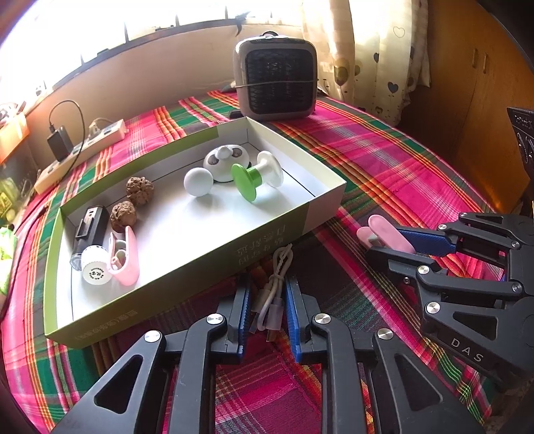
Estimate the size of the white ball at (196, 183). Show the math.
Physical size ≈ 2.6 cm
Edges: (191, 195), (205, 168)
Apparent size = √((205 - 191)² + (195 - 168)²) = 30 px
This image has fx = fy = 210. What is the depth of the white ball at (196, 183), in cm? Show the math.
Distance from the camera = focal length · physical size / apparent size = 210 · 2.6 / 30 = 18.2 cm
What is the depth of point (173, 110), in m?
0.37
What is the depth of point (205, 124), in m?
0.28
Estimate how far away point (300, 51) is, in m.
0.20
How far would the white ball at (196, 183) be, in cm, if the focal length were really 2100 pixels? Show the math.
Distance from the camera = focal length · physical size / apparent size = 2100 · 2.6 / 30 = 182.0 cm
